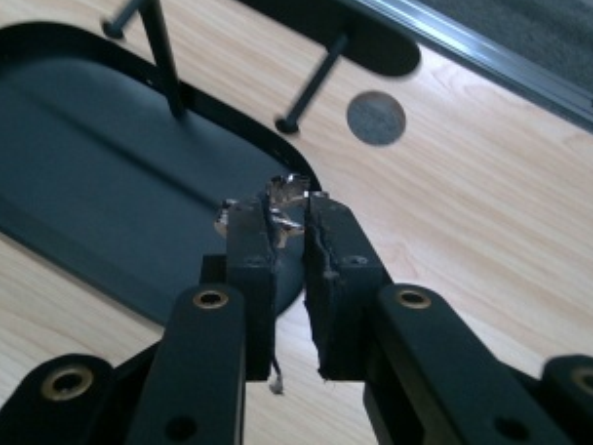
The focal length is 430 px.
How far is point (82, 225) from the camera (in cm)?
30.4
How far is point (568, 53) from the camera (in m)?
1.169
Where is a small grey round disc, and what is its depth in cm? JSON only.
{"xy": [379, 120], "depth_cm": 34.5}
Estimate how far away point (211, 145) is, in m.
0.325
